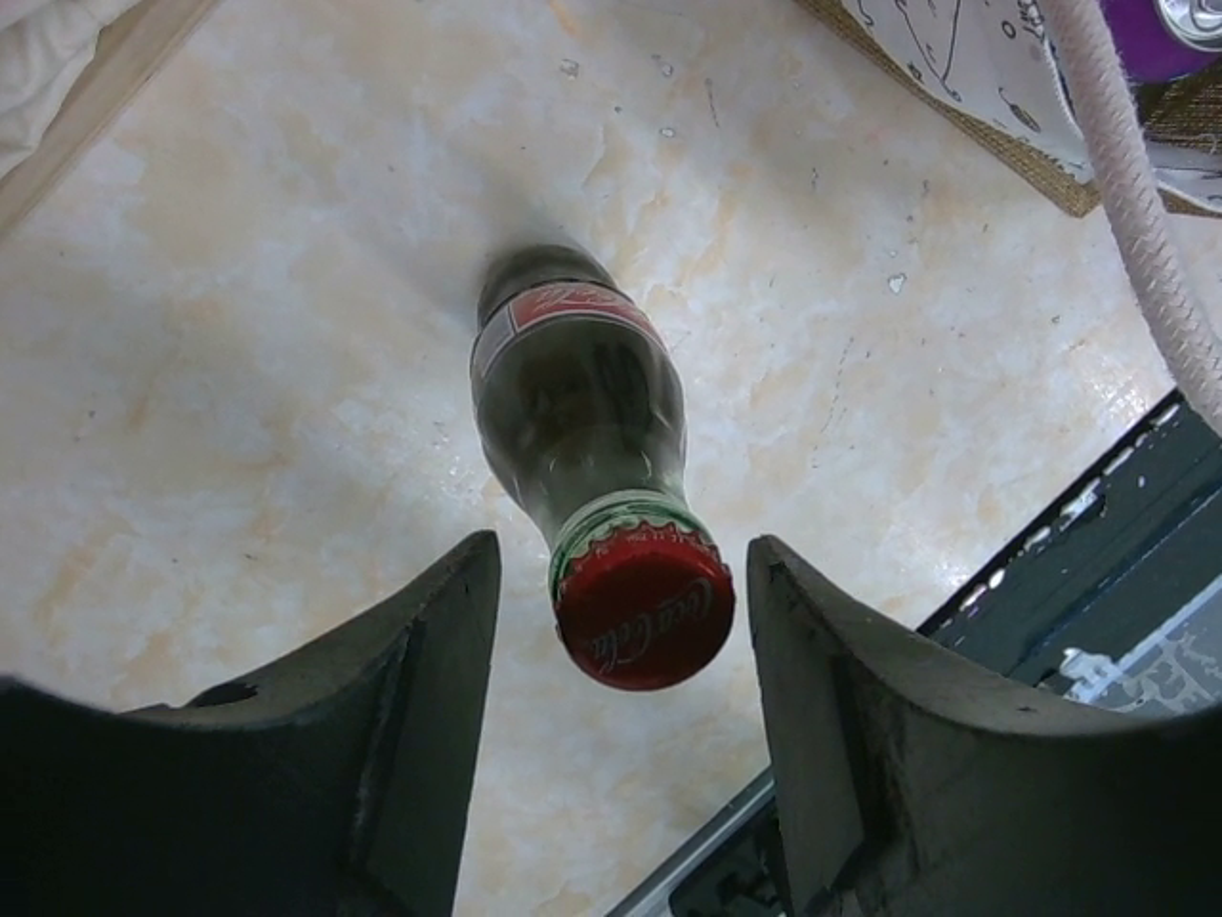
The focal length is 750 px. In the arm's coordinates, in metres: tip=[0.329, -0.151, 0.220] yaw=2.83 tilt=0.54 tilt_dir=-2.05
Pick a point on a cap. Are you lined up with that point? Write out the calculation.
Cap: at (642, 602)
Spot straight below the gripper: (625, 555)
Gap right in the picture ~ -0.001 m
Gap up in the picture ~ 0.012 m, ignoring height (the point only appears below the landing spot because of the viewpoint)
Picture right, in the arm's axes = (cos(yaw), sin(yaw)) = (cos(2.83), sin(2.83)) = (-0.952, 0.307)
Picture up, in the arm's axes = (-sin(yaw), cos(yaw)) = (-0.307, -0.952)
Move = gap right * picture right + gap up * picture up = -0.001 * (-0.952, 0.307) + 0.012 * (-0.307, -0.952) = (-0.003, -0.012) m
Target = tip + move = (0.329, -0.151) + (-0.003, -0.012) = (0.326, -0.163) m
Length of the move = sqrt((-0.003)**2 + (-0.012)**2) = 0.012 m
Lined up (within 0.02 m)? 0.012 < 0.02, so yes
